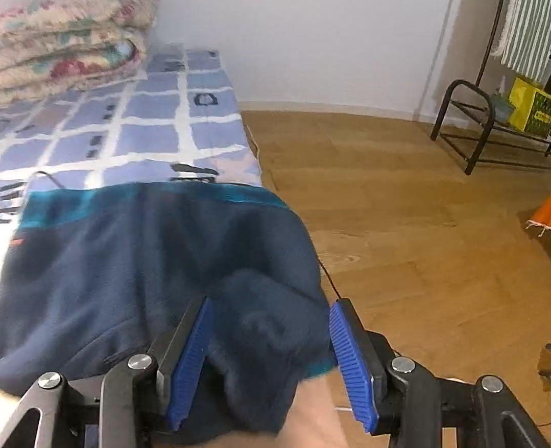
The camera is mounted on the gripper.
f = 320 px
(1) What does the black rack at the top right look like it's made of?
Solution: Metal tubing
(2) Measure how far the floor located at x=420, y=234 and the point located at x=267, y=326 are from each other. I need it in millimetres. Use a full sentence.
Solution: The distance of the floor located at x=420, y=234 from the point located at x=267, y=326 is about 877 millimetres.
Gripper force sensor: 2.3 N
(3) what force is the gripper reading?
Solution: The gripper force sensor reads 2.3 N.
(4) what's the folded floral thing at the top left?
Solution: A quilt or blanket
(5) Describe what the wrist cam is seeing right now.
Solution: The gripper's two blue-padded fingers are in the foreground, over a bed or mattress with a dark navy cloth lying on it. Behind that are a blue and white patterned cover and some folded floral bedding. To the right is a wood-look floor with a black metal rack near the wall.
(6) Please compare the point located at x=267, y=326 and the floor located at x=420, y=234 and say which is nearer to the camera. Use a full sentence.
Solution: Comparing the point located at x=267, y=326 with the floor located at x=420, y=234, the nearer to the camera is the point located at x=267, y=326.
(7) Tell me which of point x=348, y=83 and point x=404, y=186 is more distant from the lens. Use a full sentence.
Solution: Of the pair point x=348, y=83 and point x=404, y=186, the one farther out is point x=348, y=83.
